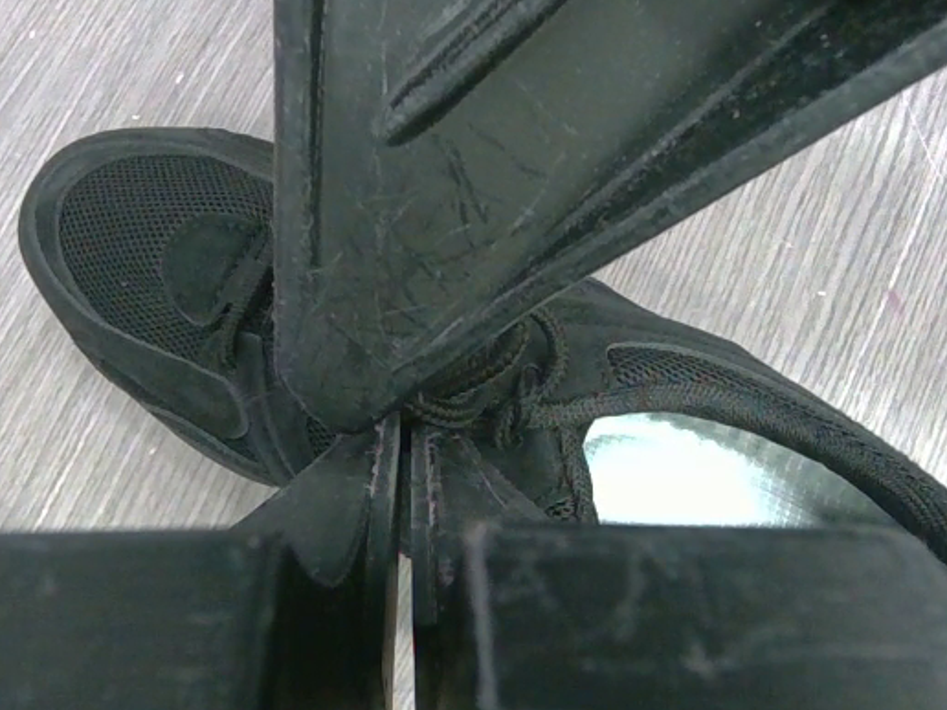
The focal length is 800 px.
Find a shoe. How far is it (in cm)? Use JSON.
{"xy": [144, 224], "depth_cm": 20.9}
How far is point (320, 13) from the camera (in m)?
0.07
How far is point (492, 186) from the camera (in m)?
0.08
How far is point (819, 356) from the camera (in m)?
0.25
